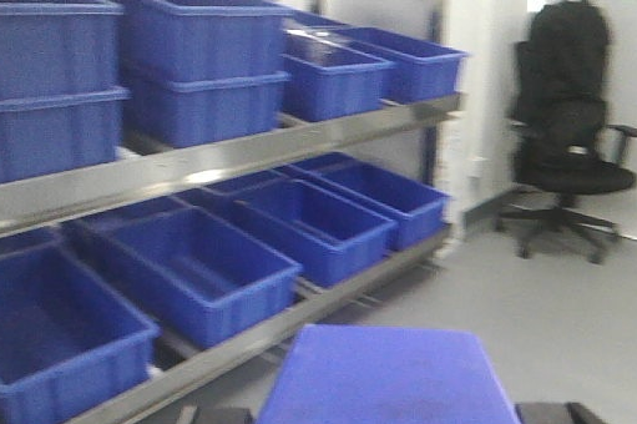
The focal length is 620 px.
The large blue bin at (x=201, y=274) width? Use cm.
About 50.1 centimeters.
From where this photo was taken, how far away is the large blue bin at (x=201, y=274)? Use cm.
Its depth is about 187.9 centimeters.
